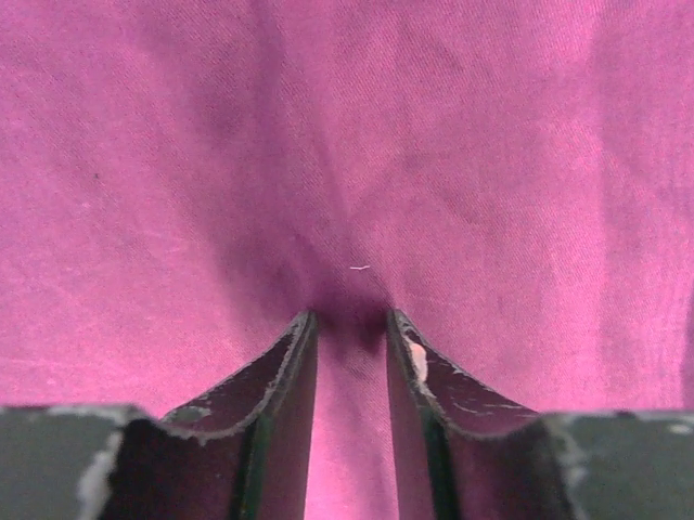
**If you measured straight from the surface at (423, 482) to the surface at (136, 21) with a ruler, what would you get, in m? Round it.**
0.12 m

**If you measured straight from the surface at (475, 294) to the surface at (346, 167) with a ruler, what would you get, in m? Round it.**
0.06 m

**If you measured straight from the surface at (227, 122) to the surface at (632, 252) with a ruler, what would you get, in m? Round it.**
0.13 m

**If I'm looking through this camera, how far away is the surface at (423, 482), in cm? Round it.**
7 cm

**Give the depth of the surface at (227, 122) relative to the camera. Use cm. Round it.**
12 cm

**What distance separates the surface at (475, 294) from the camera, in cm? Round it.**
15 cm

